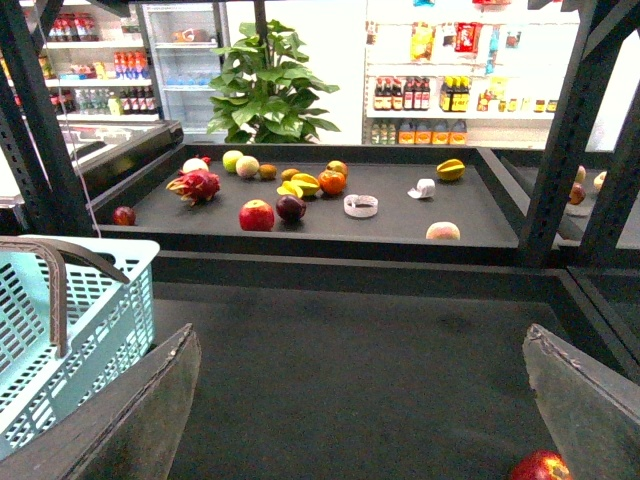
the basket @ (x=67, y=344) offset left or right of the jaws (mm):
279 to the left
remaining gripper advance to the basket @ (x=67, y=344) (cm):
24
